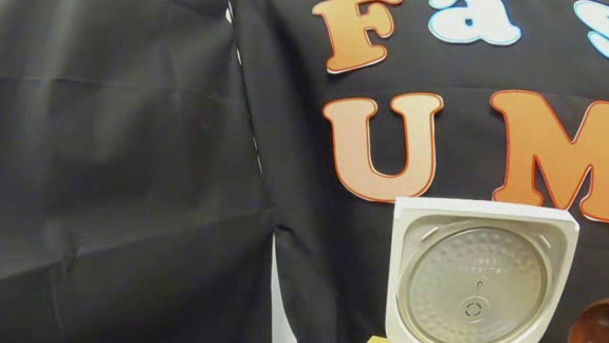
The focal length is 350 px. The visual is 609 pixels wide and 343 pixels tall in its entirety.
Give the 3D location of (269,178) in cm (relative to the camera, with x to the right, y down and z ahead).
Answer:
(-11.9, 2.5, 113.9)

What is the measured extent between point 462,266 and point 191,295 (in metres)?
0.644

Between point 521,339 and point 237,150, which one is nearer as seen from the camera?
point 521,339

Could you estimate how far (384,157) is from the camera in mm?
922

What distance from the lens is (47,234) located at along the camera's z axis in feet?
1.470

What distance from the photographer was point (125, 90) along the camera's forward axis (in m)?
0.692

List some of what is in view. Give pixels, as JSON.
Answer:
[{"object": "brown wooden spoon", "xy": [605, 335]}]

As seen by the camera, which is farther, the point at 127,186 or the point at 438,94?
the point at 438,94

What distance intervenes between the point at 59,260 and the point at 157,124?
17.07 inches

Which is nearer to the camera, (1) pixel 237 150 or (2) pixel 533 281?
(2) pixel 533 281

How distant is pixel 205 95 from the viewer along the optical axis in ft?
3.175

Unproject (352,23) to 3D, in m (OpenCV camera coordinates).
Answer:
(0.155, -0.541, 0.974)

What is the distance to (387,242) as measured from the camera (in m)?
0.912

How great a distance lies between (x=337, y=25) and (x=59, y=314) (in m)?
1.130

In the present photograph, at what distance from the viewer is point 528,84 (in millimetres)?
674

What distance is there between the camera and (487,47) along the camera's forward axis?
73.4 cm

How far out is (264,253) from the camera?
1078 millimetres

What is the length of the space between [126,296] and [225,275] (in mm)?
348
